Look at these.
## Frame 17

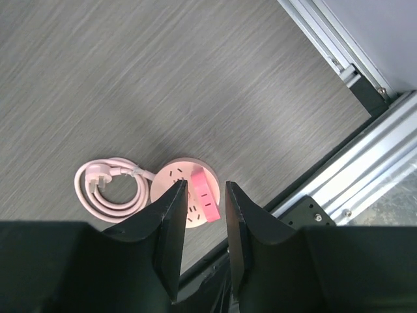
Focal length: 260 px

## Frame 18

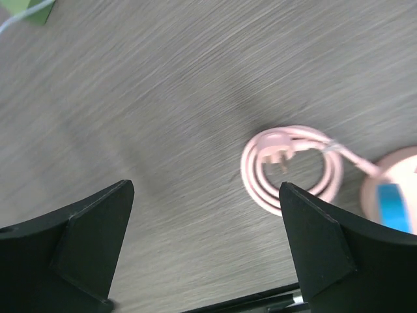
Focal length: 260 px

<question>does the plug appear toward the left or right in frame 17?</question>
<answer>Left</answer>
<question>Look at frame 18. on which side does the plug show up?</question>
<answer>Right</answer>
